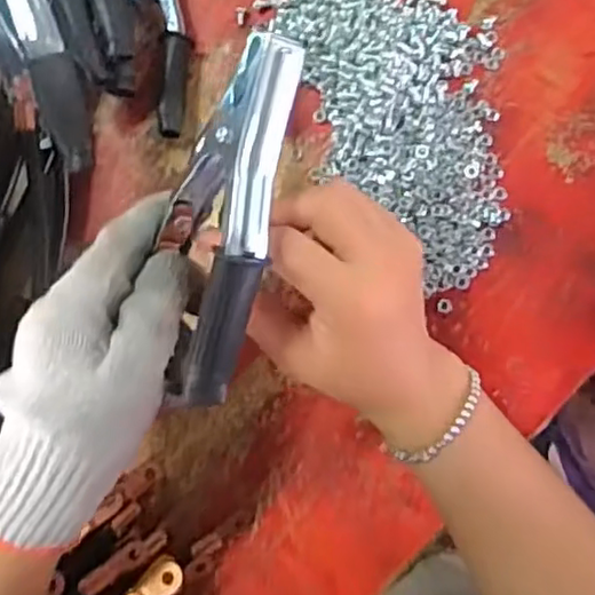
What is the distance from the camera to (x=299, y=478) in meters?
0.43

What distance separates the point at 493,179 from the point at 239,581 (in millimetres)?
275

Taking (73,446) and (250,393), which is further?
(250,393)

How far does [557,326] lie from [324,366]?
17.4cm

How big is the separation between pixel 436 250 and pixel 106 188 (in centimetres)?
20.4

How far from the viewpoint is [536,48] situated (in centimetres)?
42.5

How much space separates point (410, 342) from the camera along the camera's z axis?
330mm

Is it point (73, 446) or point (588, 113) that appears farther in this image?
point (588, 113)

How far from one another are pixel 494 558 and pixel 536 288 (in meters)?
0.15

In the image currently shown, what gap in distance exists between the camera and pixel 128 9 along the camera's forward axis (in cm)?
38.1

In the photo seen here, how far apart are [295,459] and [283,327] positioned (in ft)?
0.46

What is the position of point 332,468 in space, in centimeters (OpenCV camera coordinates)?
(2.2, 9.5, 43.0)

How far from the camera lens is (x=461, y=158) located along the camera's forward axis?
0.42 m

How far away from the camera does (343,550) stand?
1.413ft

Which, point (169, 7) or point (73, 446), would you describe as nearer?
point (73, 446)

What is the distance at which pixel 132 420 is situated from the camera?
0.31 meters

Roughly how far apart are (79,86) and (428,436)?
0.25 m

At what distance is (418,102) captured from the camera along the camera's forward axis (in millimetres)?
415

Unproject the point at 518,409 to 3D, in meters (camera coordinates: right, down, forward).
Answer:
(0.130, 0.062, 0.421)

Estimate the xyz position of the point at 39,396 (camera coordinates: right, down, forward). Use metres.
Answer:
(-0.102, 0.037, 0.301)

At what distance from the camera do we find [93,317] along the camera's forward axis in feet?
1.00
